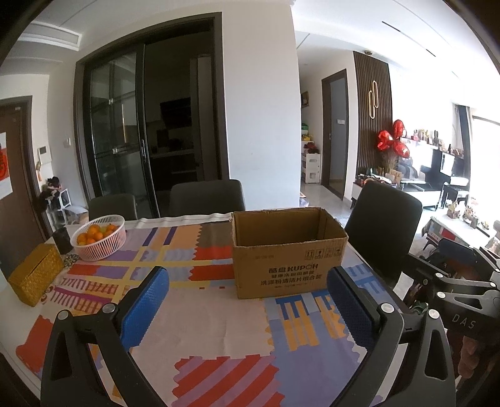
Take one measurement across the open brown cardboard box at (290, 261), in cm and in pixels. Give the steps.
Physical size ≈ 20.9 cm
Edge pixels: (287, 208), (293, 295)
Apparent size = √((293 - 287)² + (295 - 208)²) = 87 px
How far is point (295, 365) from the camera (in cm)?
24.9
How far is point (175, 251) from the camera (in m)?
0.580
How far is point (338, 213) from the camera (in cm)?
246.2
